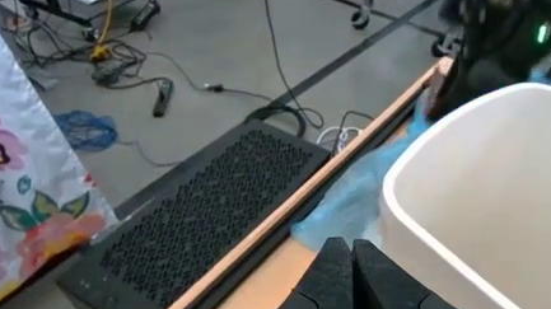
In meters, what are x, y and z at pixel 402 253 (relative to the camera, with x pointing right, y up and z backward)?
(0.063, -0.049, -0.196)

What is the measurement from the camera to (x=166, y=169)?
6.030 feet

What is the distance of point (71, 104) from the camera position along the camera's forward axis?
2.213 meters

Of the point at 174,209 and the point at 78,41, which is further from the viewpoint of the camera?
the point at 78,41

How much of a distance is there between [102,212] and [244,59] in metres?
1.472

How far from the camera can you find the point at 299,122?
6.661 ft

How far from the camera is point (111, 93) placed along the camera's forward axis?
7.472 ft

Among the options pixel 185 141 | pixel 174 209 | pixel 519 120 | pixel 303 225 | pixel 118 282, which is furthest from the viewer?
pixel 185 141

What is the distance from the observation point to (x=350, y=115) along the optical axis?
207.4 centimetres

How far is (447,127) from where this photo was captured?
9.19 inches

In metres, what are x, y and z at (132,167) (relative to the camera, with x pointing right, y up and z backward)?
(-0.610, -0.059, -1.857)

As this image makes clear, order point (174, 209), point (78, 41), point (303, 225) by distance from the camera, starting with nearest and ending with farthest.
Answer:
1. point (303, 225)
2. point (174, 209)
3. point (78, 41)

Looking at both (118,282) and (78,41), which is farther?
(78,41)

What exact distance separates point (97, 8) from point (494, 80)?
110.90 inches

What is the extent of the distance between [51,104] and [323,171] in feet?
6.603

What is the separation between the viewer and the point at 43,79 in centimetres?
237.3

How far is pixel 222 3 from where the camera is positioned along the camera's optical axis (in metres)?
3.112

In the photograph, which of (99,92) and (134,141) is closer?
(134,141)

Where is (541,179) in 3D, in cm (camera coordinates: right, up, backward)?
(19.3, -1.8, -28.0)

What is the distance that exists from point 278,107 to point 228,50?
68.9 centimetres

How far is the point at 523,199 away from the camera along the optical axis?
29.0 cm

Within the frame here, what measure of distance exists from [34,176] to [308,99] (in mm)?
1379

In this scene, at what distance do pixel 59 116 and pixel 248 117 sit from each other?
3.018 ft
